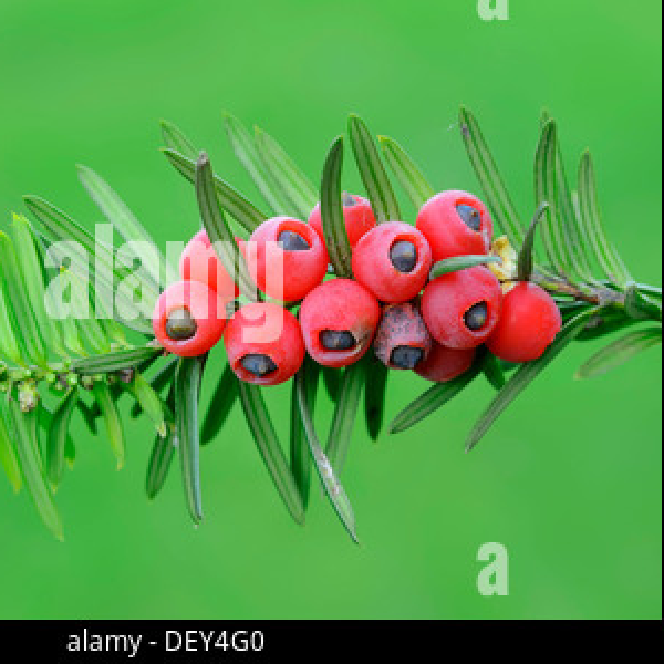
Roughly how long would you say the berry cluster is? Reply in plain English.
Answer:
Estimated 4.8 centimetres.
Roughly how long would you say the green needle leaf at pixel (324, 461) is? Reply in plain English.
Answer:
Estimated 2.2 centimetres.
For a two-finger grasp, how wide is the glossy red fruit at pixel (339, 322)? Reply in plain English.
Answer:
That'd be about 1.0 centimetres.
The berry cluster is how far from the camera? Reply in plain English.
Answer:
Maybe 21.2 centimetres.
